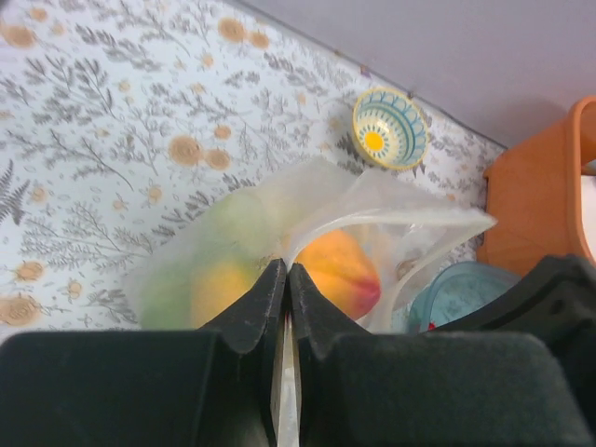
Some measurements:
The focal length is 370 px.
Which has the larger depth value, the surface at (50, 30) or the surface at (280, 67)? The surface at (280, 67).
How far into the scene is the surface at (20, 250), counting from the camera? 366 mm.
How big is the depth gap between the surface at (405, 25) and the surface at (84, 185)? 103 mm.
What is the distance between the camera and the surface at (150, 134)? 440 mm.
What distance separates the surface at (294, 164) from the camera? 497 mm.
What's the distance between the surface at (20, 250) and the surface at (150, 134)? 187 mm.
